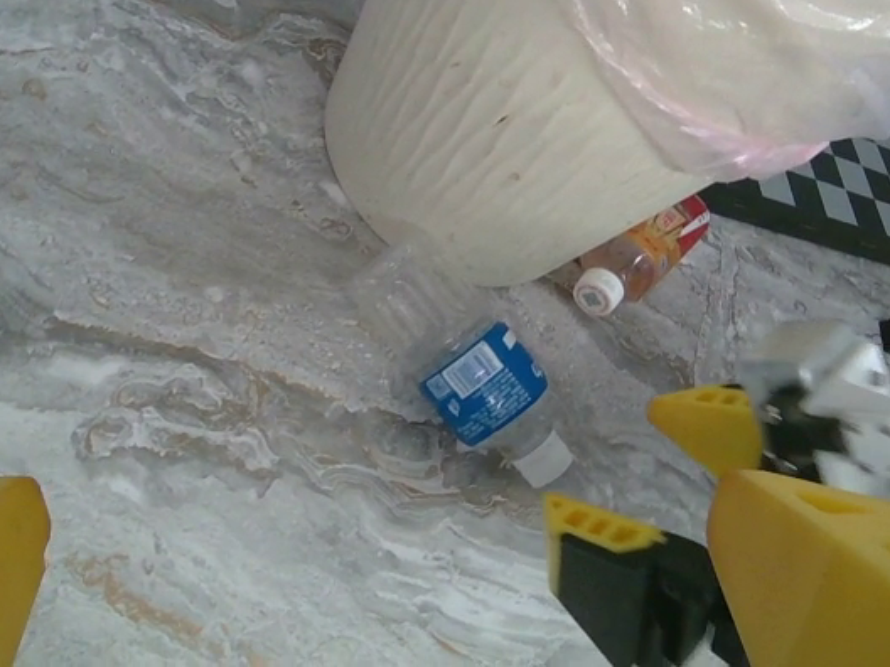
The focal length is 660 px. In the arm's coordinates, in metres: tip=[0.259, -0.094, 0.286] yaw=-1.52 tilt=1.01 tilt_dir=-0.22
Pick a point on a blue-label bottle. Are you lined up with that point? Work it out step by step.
Blue-label bottle: at (484, 383)
Spot straight below the gripper: (154, 592)
Error right in the picture ≈ 0.150 m
Error up in the picture ≈ 0.104 m
Picture right, in the arm's axes = (cos(yaw), sin(yaw)) = (cos(-1.52), sin(-1.52)) = (0.051, -0.999)
Picture up, in the arm's axes = (-sin(yaw), cos(yaw)) = (0.999, 0.051)
Move = error right × picture right + error up × picture up = 0.150 × (0.051, -0.999) + 0.104 × (0.999, 0.051) = (0.112, -0.145) m
Target = tip + move = (0.259, -0.094) + (0.112, -0.145) = (0.371, -0.239) m
Length of the move = √(0.112² + (-0.145)²) = 0.183 m
Lined up (within 0.02 m)? 0.183 ≥ 0.02, so no
